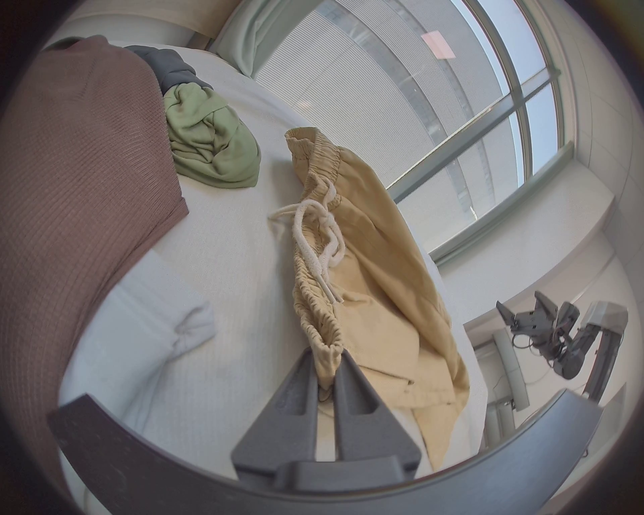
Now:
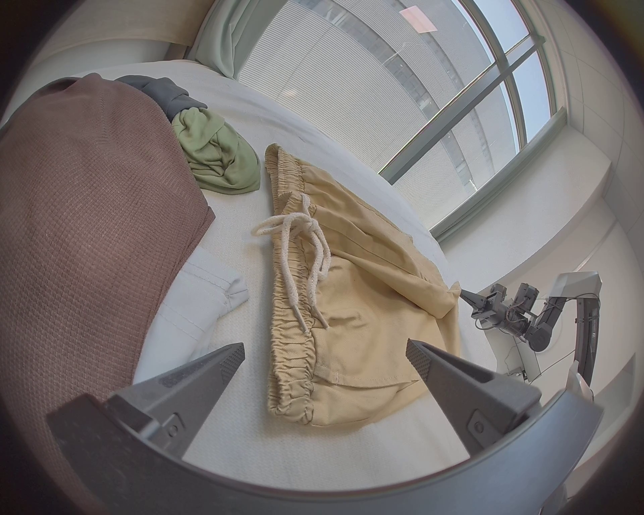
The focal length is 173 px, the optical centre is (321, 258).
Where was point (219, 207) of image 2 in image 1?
[198, 200]
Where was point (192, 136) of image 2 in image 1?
[183, 111]
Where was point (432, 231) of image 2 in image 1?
[430, 255]
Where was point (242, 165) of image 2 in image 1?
[238, 152]
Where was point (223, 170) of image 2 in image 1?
[213, 156]
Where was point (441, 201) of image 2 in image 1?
[441, 227]
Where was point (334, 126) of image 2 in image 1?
[343, 141]
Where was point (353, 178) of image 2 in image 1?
hidden
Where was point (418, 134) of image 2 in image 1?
[425, 158]
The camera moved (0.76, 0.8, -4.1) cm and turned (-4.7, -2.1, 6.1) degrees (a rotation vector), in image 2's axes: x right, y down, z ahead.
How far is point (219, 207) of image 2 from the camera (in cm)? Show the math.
Match in image 1: (198, 200)
Lens distortion: too large to triangulate
Depth by eye ≈ 14.5 cm
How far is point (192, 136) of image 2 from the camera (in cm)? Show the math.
Match in image 1: (183, 111)
Lens distortion: too large to triangulate
Depth by eye ≈ 12.4 cm
